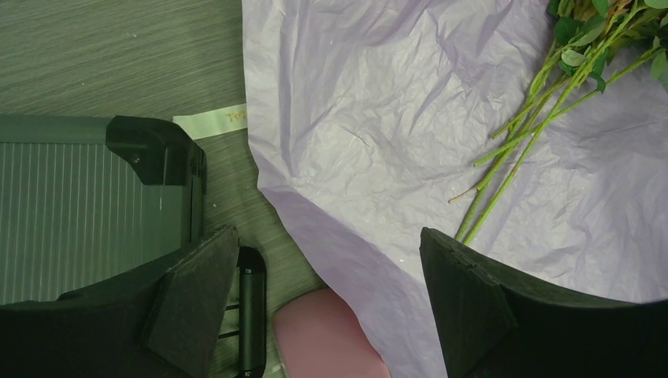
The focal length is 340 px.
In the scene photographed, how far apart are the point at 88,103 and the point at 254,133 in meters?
0.168

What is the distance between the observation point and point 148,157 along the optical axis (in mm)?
233

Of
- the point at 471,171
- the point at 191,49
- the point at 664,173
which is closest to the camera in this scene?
the point at 191,49

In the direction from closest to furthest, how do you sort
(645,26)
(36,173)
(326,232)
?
(36,173) < (326,232) < (645,26)

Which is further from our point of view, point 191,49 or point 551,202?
point 551,202

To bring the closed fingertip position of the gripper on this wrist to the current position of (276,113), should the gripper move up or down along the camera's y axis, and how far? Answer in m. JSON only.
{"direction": "up", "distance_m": 0.087}

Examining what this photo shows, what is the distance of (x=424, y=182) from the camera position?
0.378 metres

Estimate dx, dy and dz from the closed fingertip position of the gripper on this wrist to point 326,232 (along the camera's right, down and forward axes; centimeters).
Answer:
(-0.4, 2.2, 17.0)

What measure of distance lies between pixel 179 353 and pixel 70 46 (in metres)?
0.363

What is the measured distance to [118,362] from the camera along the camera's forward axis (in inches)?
2.65

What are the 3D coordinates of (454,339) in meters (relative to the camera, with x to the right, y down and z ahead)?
(0.038, 0.047, 0.107)

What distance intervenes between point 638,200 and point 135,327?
1.854 feet

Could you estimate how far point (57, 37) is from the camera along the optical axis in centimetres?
32.3

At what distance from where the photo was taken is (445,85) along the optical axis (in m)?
0.380

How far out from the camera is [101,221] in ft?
0.740

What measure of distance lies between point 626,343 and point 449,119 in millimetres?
364

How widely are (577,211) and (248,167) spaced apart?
1.288 feet

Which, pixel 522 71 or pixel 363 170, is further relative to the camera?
pixel 522 71

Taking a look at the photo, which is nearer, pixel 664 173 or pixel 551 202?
pixel 551 202

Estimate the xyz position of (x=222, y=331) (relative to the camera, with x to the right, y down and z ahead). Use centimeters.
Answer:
(-10.6, 13.5, 32.3)

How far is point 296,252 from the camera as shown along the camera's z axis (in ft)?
1.144

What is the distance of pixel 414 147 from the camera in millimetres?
376

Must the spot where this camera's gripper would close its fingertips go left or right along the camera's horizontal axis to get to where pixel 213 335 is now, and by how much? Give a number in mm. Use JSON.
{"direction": "left", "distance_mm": 39}

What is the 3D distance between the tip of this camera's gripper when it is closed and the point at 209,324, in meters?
0.059

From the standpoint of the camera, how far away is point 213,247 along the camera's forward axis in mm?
120

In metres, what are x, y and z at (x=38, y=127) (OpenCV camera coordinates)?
(-0.196, -0.042, 0.224)

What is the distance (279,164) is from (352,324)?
158mm
